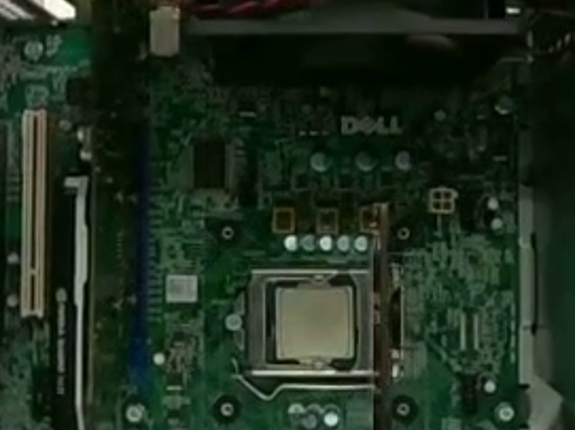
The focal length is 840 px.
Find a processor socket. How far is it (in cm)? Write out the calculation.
Pixel: (308, 316)
Edges: (309, 270), (309, 375)
Size in the image = 375 − 270 = 105 px
Real size ≈ 4.5 cm
Distance = focal length × real size ÷ size in the image = 840 × 4.5 ÷ 105 = 36.0 cm
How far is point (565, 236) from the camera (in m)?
0.323
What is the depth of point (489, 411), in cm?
36.0
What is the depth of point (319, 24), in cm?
21.9
